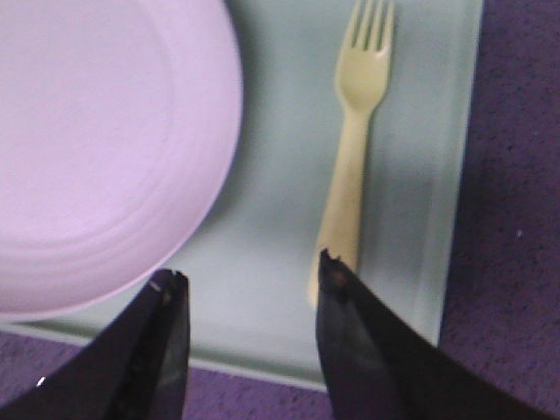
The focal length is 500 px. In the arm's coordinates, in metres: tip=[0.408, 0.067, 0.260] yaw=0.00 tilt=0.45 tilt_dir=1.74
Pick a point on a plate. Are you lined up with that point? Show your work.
Plate: pixel (81, 77)
Spot straight below the gripper: (275, 249)
Gap right in the image ≈ -0.097 m
Gap up in the image ≈ 0.091 m
Image right, in the arm's axes = (cos(yaw), sin(yaw)) = (cos(0.00), sin(0.00)) = (1.000, 0.000)
Image up, in the arm's axes = (-sin(yaw), cos(yaw)) = (0.000, 1.000)
Move = gap right · image right + gap up · image up = -0.097 · (1.000, 0.000) + 0.091 · (0.000, 1.000) = (-0.097, 0.091) m
Target = tip + move = (0.408, 0.067) + (-0.097, 0.091) = (0.311, 0.158) m
Length of the move = √((-0.097)² + 0.091²) = 0.133 m
Lined up (within 0.02 m)? 0.133 ≥ 0.02, so no
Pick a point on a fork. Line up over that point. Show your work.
Fork: pixel (364, 53)
Spot straight below the gripper: (275, 249)
Gap right in the image ≈ 0.049 m
Gap up in the image ≈ 0.098 m
Image right, in the arm's axes = (cos(yaw), sin(yaw)) = (cos(0.00), sin(0.00)) = (1.000, 0.000)
Image up, in the arm's axes = (-sin(yaw), cos(yaw)) = (0.000, 1.000)
Move = gap right · image right + gap up · image up = 0.049 · (1.000, 0.000) + 0.098 · (0.000, 1.000) = (0.049, 0.098) m
Target = tip + move = (0.408, 0.067) + (0.049, 0.098) = (0.457, 0.165) m
Length of the move = √(0.049² + 0.098²) = 0.110 m
Already lined up (within 0.02 m)? 0.110 ≥ 0.02, so no
